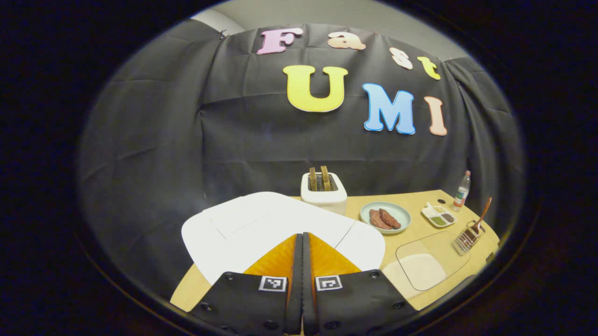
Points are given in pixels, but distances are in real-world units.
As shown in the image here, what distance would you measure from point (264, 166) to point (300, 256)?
725 millimetres

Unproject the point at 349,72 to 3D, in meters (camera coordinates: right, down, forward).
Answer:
(0.272, -0.610, 0.611)

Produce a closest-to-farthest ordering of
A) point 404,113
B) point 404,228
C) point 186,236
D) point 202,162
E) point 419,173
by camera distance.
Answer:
point 186,236
point 404,228
point 404,113
point 419,173
point 202,162

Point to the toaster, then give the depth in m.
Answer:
(323, 192), 0.398 m

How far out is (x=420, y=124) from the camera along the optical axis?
0.622 meters

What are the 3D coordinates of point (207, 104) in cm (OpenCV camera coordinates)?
(-58.3, -47.4, 72.0)

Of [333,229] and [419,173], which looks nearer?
[333,229]

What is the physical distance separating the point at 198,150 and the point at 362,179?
39.04 inches

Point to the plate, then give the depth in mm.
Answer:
(385, 217), 454 mm

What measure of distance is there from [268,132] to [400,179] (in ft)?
2.651

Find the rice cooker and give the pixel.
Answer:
(261, 223)

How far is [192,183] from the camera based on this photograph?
72.1cm

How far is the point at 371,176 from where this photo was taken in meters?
0.754

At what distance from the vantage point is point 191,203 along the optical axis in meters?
0.703

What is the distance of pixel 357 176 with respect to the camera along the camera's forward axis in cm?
76.5

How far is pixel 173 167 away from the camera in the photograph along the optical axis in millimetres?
579

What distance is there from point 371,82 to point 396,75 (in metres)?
0.207

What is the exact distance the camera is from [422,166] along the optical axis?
2.255 ft

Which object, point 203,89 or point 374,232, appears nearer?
point 374,232

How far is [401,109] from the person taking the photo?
2.017 ft
